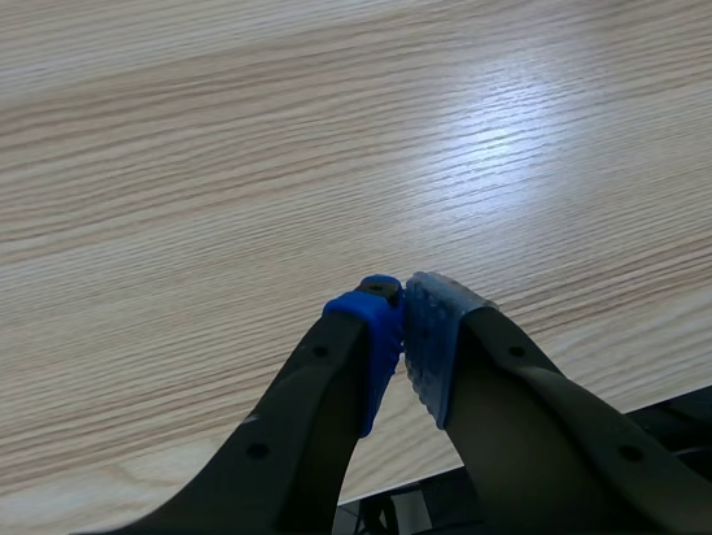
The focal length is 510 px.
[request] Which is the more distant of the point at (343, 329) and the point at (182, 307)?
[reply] It's the point at (182, 307).
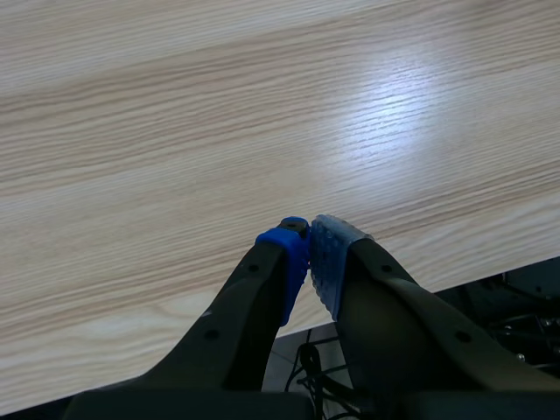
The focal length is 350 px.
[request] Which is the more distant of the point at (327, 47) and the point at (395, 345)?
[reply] It's the point at (327, 47).
